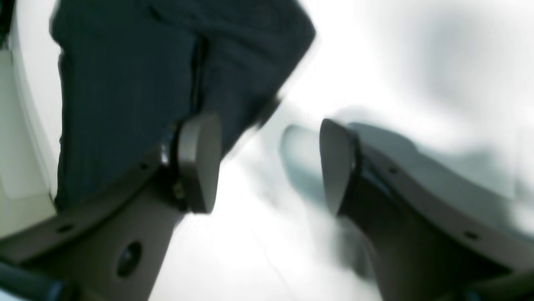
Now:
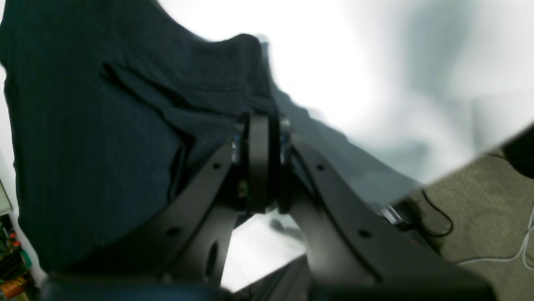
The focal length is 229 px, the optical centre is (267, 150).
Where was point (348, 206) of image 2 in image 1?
on the gripper
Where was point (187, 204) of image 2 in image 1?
on the gripper
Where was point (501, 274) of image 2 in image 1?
out of view
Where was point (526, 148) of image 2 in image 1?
out of view
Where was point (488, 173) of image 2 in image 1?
out of view
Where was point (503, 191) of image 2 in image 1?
out of view
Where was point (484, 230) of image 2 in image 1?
out of view
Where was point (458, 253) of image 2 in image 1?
out of view
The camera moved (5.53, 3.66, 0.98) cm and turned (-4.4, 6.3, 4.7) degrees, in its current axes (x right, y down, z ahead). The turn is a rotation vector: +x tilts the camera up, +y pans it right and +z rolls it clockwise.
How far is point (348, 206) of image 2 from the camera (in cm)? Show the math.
Match in image 1: it moves with the camera, so can't triangulate
Depth: about 6.7 cm
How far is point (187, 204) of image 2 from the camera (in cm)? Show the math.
Match in image 1: it moves with the camera, so can't triangulate
Depth: about 6.7 cm
